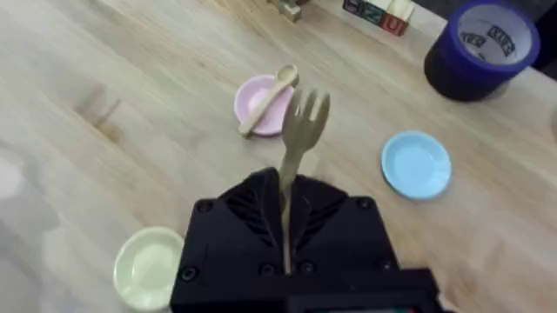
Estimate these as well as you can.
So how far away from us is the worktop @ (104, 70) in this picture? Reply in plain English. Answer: Looks like 16 inches.
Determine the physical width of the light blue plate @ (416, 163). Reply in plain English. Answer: The light blue plate @ (416, 163): about 3 inches.
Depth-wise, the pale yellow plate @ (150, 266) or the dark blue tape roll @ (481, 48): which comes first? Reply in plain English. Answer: The pale yellow plate is in front.
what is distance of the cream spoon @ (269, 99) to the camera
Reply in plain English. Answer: The depth is 15 inches.
